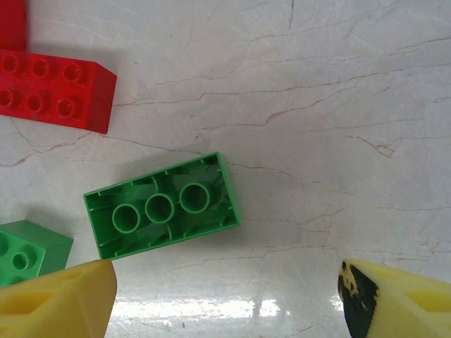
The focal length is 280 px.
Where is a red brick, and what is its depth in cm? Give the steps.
Pixel: (53, 88)
Opposite edges: (48, 122), (59, 57)
Apparent size = √((59 − 48)² + (122 − 57)²) = 66 px
True size ≈ 3.0 cm
Distance from the camera = focal length × true size / apparent size = 280 × 3.0 / 66 = 12.7 cm
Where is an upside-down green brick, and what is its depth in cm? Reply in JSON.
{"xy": [162, 205], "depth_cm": 12.6}
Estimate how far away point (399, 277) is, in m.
0.074
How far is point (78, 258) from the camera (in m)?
0.146
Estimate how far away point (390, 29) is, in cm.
12.5
